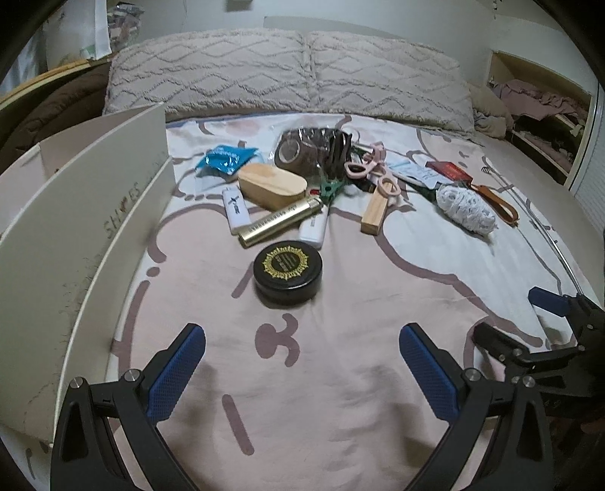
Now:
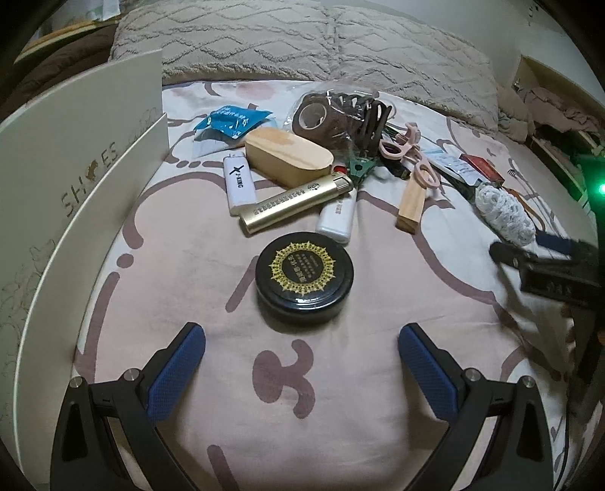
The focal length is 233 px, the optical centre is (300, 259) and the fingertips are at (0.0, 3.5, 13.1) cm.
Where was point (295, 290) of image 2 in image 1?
[281, 277]
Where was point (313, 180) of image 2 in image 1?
[292, 203]
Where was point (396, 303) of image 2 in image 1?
[361, 286]
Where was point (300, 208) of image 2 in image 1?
[283, 225]
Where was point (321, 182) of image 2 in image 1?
[298, 204]
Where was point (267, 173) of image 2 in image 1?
[257, 201]
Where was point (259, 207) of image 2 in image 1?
[252, 227]
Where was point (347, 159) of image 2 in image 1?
[319, 183]
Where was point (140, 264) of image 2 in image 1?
[165, 272]
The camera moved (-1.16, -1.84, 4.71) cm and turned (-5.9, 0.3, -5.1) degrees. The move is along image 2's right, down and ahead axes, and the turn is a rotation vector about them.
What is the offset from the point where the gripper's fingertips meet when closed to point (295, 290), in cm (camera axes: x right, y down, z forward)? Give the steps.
Same point in image 1: (281, 277)
Lens distortion: small
Corrected for the turn = (281, 277) rotated by (5.9, -0.3, 5.1) degrees = (279, 251)
Shift in y = 251 − 290 = -39 px
Pixels from centre = 251 − 259 = -8 px
Depth = (focal length × move down − pixels from centre × move ahead) / shift = (233 × (-1.84) − (-8) × 4.71) / (-39) = (-428.72 − (-37.68)) / (-39) = -391.04 / (-39) = 10.0 cm
Right of the camera = (x − centre x) × depth / focal length = (295 − 300) × 10.0 / 233 = -0.2 cm
Down from the camera = (y − centre y) × depth / focal length = (290 − 259) × 10.0 / 233 = 1.3 cm
From the fingertips = (right, down, depth) − fingertips = (-0.2, 1.3, 10.0) − (0.0, 3.5, 13.1) = (-0.2, -2.2, -3.1) cm
If I closed now, would that point be between the fingertips? no
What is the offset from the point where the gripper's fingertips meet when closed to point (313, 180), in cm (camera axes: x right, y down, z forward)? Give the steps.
Same point in image 1: (292, 203)
Lens distortion: small
Corrected for the turn = (292, 203) rotated by (5.9, -0.3, 5.1) degrees = (297, 176)
Shift in x = 297 − 313 = -16 px
Pixels from centre = 297 − 300 = -3 px
Depth = (focal length × move right − pixels from centre × move ahead) / shift = (233 × (-1.16) − (-3) × 4.71) / (-16) = (-270.28 − (-14.13)) / (-16) = -256.15 / (-16) = 16.0 cm
Right of the camera ≈ 1.0 cm
Down from the camera ≈ -5.7 cm
From the fingertips = (right, down, depth) − fingertips = (1.0, -5.7, 16.0) − (0.0, 3.5, 13.1) = (1.0, -9.2, 2.9) cm
If I closed now, would that point be between the fingertips? no
